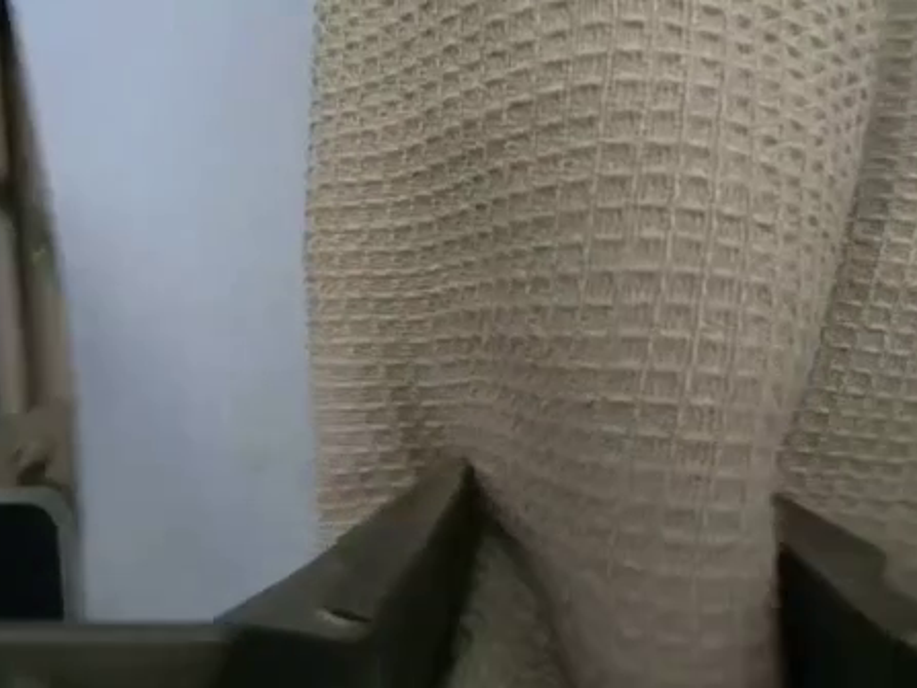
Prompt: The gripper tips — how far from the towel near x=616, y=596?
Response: 3.0 centimetres

